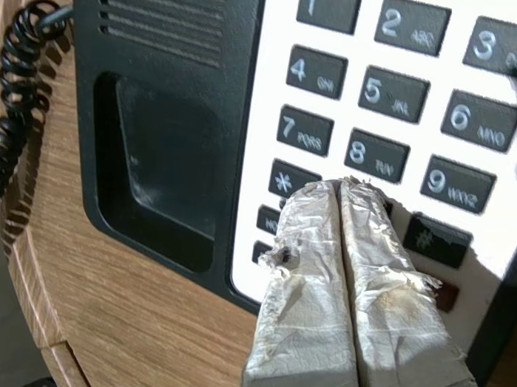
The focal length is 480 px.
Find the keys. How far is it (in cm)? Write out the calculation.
Location: (398, 96)
Opposite edges: (362, 86), (423, 103)
Apparent size = √((423 - 362)² + (103 - 86)²) = 63 px
Actual size ≈ 1.4 cm
Distance from the camera = focal length × actual size / apparent size = 480 × 1.4 / 63 = 10.7 cm
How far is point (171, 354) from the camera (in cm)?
22.1
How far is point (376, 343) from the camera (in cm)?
7.9
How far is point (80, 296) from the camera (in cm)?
24.2
